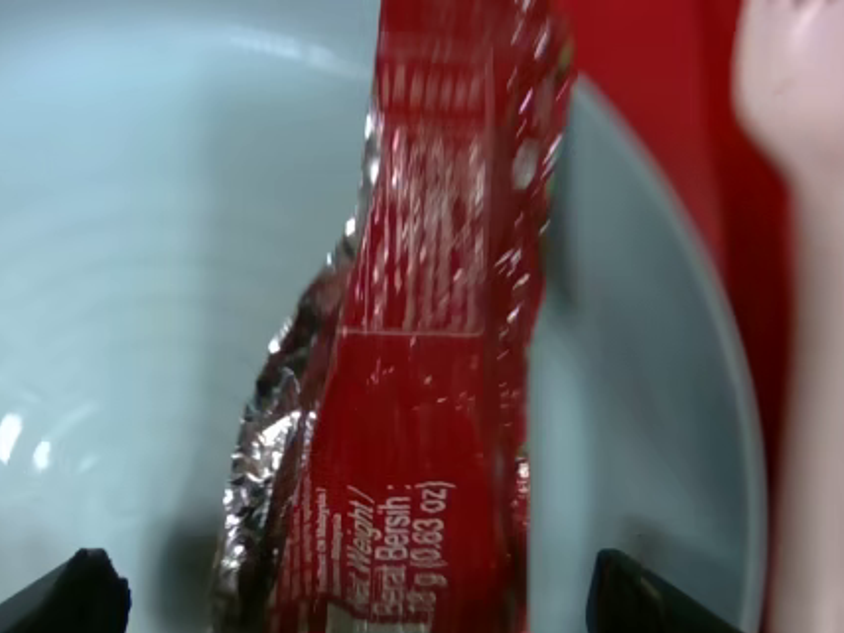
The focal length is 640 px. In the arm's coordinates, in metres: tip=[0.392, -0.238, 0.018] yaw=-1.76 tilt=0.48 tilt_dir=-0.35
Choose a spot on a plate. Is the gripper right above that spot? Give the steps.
Plate: at (44, 176)
Where the gripper would land: (352, 583)
Gap right in the image ≈ -0.053 m
Gap up in the image ≈ 0.064 m
Image right, in the arm's axes = (cos(yaw), sin(yaw)) = (cos(-1.76), sin(-1.76)) = (-0.188, -0.982)
Image up, in the arm's axes = (-sin(yaw), cos(yaw)) = (0.982, -0.188)
Move = gap right × image right + gap up × image up = -0.053 × (-0.188, -0.982) + 0.064 × (0.982, -0.188) = (0.073, 0.040) m
Target = tip + move = (0.392, -0.238) + (0.073, 0.040) = (0.465, -0.198) m
Distance to move = √(0.073² + 0.040²) = 0.083 m
Lined up (within 0.02 m)? 0.083 ≥ 0.02, so no
